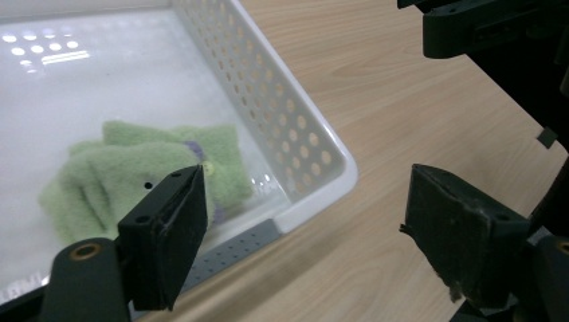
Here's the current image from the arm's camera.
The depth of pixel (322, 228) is 240 millimetres.
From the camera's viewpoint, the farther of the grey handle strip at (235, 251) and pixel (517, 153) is pixel (517, 153).
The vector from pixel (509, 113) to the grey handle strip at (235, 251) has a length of 447 millimetres.
